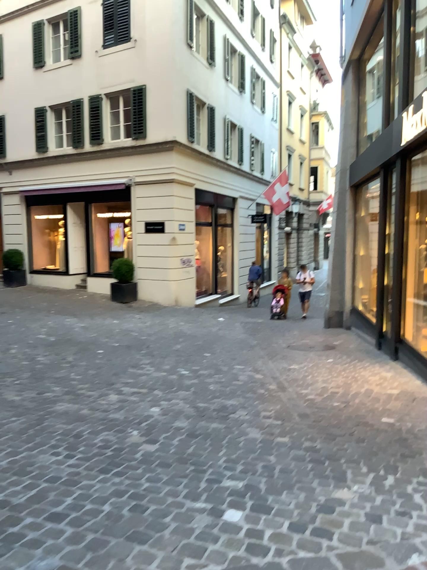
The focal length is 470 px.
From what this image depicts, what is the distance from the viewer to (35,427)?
3.26 m

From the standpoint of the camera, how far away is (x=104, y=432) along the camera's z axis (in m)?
3.20

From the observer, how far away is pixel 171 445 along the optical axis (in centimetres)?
297

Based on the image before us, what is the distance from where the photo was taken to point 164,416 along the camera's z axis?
3592mm

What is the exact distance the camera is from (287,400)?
4184 mm

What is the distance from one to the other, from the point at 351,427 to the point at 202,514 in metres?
1.67

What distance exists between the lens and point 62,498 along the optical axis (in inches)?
89.1

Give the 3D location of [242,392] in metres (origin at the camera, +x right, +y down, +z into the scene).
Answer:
(0.28, 1.07, 4.48)

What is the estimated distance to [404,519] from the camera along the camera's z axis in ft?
7.00

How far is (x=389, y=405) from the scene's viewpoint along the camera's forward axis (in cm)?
409

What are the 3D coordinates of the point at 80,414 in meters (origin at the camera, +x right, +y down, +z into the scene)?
(-1.00, 1.03, 3.59)

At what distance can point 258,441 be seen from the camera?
3.10 metres

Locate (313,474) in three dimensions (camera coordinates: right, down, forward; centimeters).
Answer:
(55, 107, 259)

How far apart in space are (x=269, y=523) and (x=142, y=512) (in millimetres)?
573
